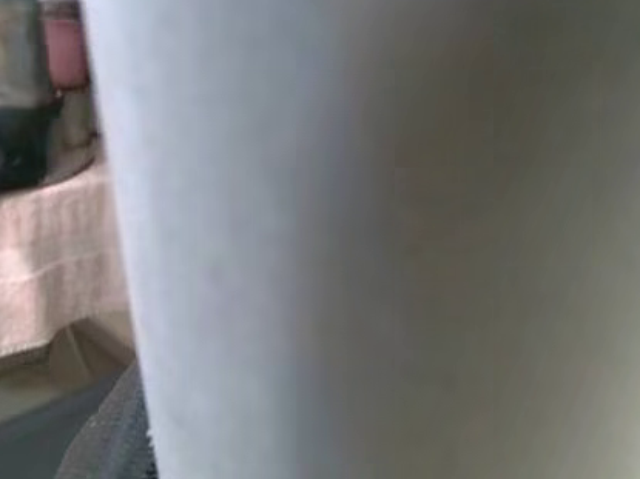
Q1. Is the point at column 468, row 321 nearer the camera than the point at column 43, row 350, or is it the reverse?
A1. Measured from the camera, the closer of the point at column 468, row 321 and the point at column 43, row 350 is the point at column 468, row 321.

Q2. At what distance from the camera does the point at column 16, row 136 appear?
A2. The camera sees the point at column 16, row 136 at a depth of 67 cm.

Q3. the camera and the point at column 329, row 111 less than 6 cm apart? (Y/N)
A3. Y

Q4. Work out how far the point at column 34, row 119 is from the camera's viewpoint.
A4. The point at column 34, row 119 has a depth from the camera of 69 cm.

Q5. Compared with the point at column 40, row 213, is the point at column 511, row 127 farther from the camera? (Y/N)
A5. N

